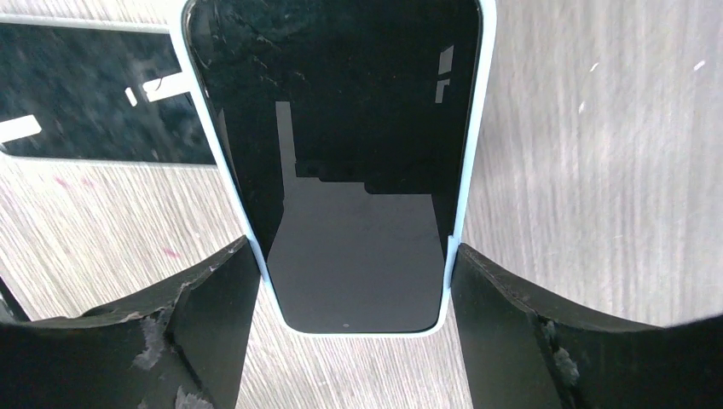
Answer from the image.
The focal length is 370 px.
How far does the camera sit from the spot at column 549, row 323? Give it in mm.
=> 68 mm
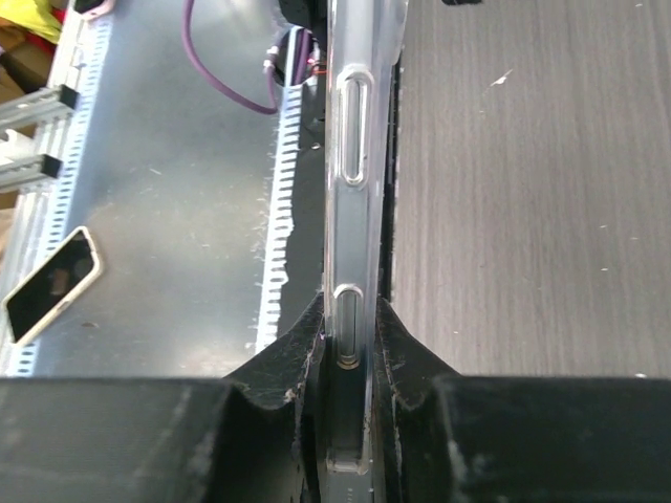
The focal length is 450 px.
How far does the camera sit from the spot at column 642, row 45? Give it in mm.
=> 368 mm
